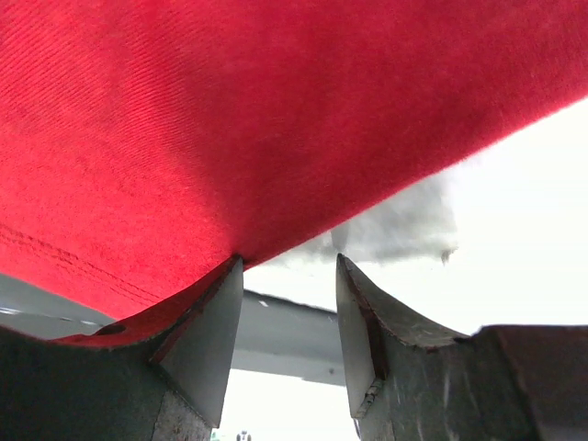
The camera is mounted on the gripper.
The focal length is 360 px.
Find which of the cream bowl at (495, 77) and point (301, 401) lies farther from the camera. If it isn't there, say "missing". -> missing
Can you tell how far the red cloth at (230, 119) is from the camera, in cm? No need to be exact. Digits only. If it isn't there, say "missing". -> 10
